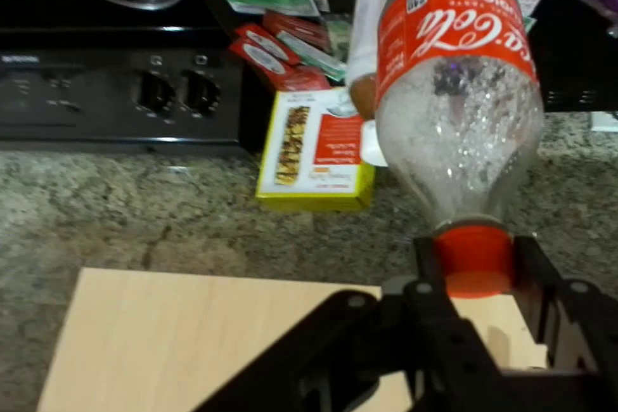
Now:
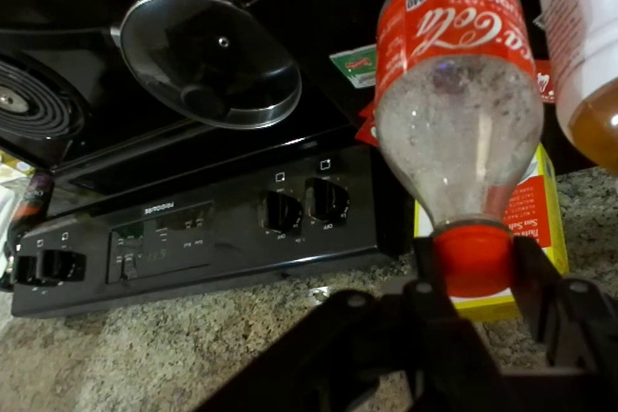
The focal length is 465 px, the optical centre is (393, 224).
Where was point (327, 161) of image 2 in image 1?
[203, 58]
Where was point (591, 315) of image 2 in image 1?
on the gripper
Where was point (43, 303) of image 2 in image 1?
out of view
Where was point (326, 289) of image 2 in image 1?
[188, 170]
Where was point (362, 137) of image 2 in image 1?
[235, 49]
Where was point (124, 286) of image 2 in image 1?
out of view
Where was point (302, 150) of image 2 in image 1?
[181, 40]
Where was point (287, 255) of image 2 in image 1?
[154, 132]
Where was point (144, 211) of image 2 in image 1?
[3, 58]
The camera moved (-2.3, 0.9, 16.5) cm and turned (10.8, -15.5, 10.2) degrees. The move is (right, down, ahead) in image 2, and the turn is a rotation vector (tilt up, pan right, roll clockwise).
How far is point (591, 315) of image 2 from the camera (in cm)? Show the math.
In image 1: it moves with the camera, so can't triangulate
Estimated depth ≈ 11.4 cm
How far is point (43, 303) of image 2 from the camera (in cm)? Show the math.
In image 1: out of view, so can't triangulate
Estimated depth ≈ 81.5 cm
